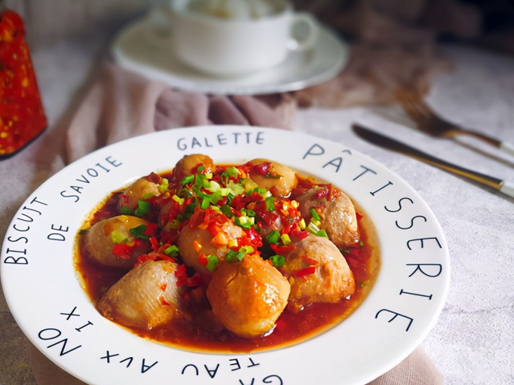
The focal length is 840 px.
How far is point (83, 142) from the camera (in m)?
0.503
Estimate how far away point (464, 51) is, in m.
0.634
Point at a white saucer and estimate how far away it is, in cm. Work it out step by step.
Pixel: (258, 83)
Edge pixels: (112, 56), (340, 70)
Size in the image = sqrt((340 - 112)^2 + (70 - 56)^2) = 228 px
Actual size: about 15.5 cm
Distance = focal length * actual size / size in the image = 840 * 15.5 / 228 = 57.1 cm
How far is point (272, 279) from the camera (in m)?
0.372
